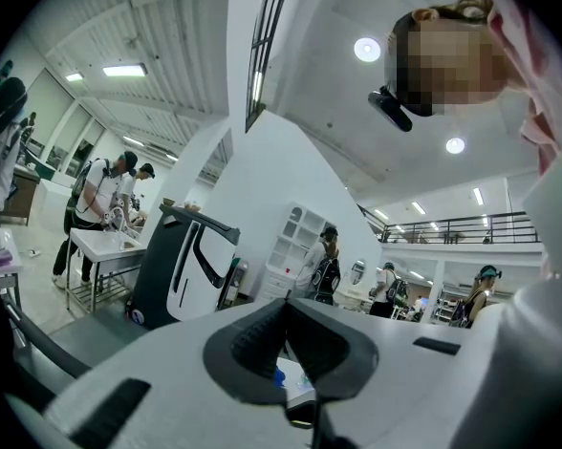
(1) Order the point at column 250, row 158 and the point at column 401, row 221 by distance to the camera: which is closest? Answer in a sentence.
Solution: It looks like the point at column 250, row 158 is nearer.
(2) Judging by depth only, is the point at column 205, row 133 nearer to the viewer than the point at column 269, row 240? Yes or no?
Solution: Yes
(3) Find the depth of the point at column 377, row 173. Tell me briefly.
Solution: Looks like 5.62 m.
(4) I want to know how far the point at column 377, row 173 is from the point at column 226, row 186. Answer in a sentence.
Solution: It's about 6.46 m.
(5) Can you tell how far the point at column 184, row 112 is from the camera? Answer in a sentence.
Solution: The depth is 1.74 m.
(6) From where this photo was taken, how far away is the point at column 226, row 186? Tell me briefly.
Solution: Estimated at 2.30 m.
